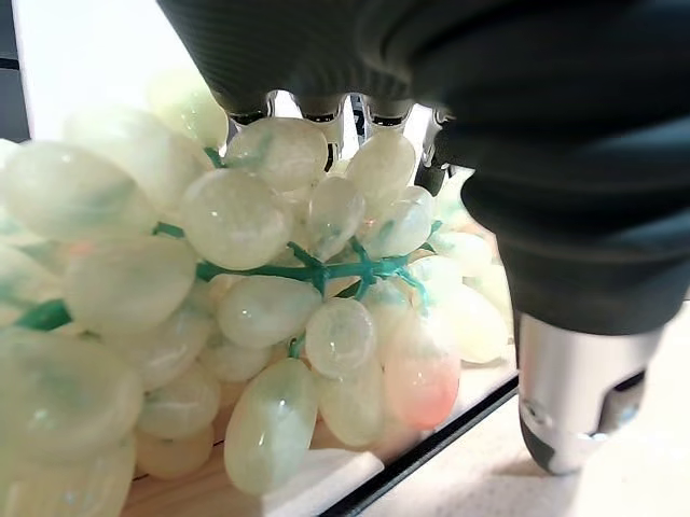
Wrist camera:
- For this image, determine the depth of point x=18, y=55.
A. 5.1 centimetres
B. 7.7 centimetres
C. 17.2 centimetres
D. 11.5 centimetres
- D.
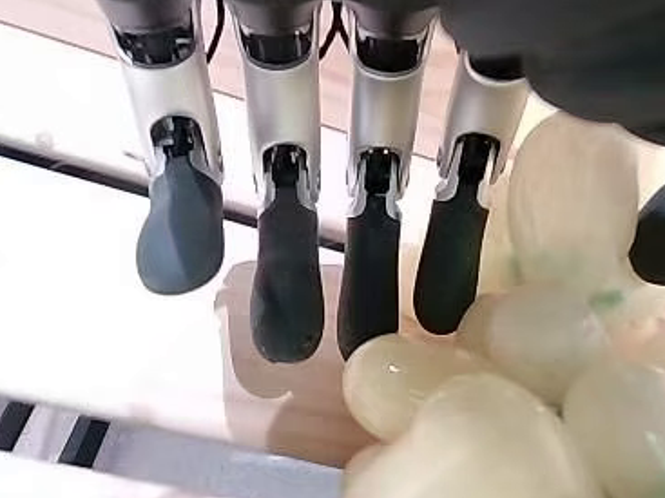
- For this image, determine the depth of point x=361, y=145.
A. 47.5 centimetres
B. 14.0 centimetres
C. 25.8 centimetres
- B.
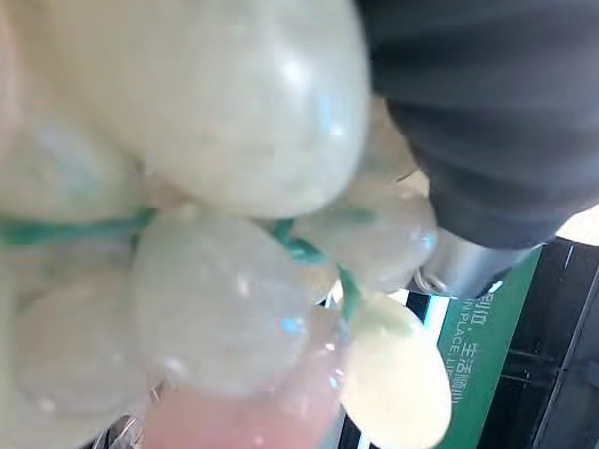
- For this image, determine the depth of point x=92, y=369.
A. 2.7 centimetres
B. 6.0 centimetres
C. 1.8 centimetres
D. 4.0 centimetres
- B.
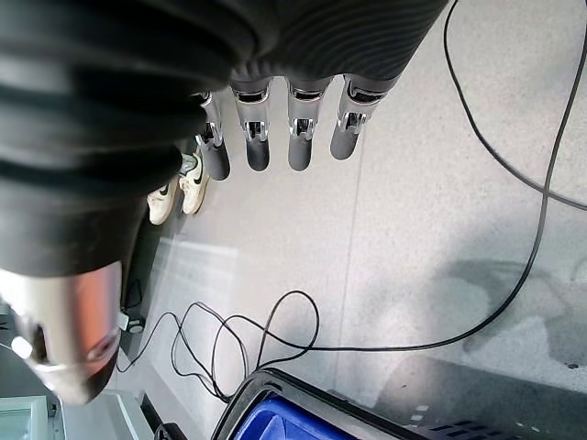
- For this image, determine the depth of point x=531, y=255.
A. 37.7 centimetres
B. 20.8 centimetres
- A.
